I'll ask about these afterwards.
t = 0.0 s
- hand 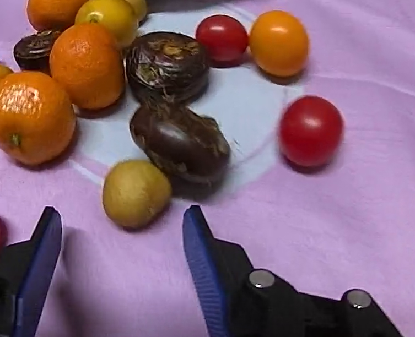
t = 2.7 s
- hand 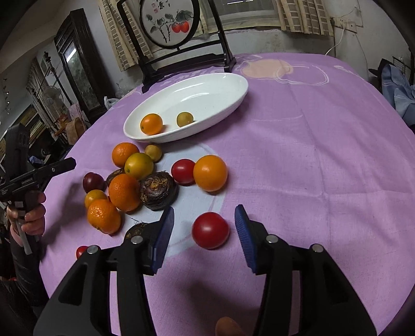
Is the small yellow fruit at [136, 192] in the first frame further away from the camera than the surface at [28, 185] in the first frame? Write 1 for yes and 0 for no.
0
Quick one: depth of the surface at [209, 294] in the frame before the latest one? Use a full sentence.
The surface at [209, 294] in the frame before the latest one lies at roughly 8.5 cm from the camera.
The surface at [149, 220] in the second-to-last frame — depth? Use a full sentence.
From where the picture was taken, the surface at [149, 220] in the second-to-last frame is about 12.8 cm away.
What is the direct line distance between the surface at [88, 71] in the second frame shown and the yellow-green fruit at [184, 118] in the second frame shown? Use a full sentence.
The vector from the surface at [88, 71] in the second frame shown to the yellow-green fruit at [184, 118] in the second frame shown has a length of 160.6 cm.
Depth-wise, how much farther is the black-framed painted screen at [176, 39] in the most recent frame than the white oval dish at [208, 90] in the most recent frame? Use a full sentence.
The front-to-back separation from the white oval dish at [208, 90] in the most recent frame back to the black-framed painted screen at [176, 39] in the most recent frame is 8.5 cm.
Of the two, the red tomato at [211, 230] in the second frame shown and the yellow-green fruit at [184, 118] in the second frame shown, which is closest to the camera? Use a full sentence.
Of the red tomato at [211, 230] in the second frame shown and the yellow-green fruit at [184, 118] in the second frame shown, the camera is closer to the red tomato.
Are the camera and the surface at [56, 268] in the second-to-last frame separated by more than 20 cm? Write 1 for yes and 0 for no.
0
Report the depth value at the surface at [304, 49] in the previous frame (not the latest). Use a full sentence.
As far as I can tell, the surface at [304, 49] in the previous frame (not the latest) is 16.7 cm from the camera.
